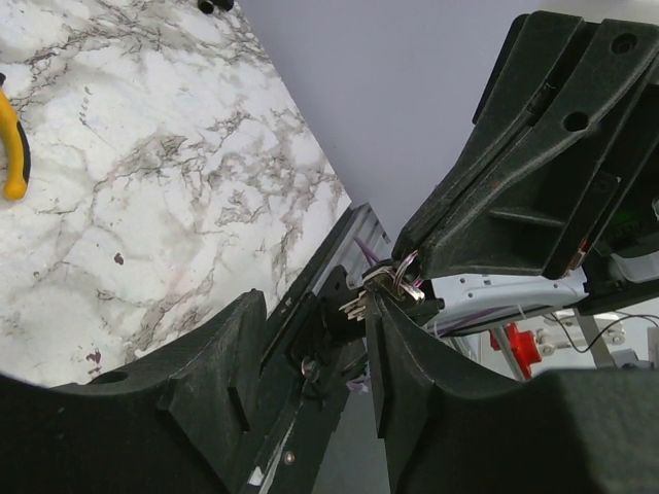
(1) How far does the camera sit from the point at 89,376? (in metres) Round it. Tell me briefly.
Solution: Close to 0.27 m.
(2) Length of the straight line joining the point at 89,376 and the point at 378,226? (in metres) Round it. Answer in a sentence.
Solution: My estimate is 0.59 m.
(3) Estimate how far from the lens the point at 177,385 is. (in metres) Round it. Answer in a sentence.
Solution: Its depth is about 0.07 m.
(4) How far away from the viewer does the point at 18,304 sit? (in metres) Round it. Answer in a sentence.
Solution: That's 0.25 m.
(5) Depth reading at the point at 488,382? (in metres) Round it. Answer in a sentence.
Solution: That's 0.07 m.
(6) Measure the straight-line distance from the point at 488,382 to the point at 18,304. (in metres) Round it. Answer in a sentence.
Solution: It comes to 0.29 m.
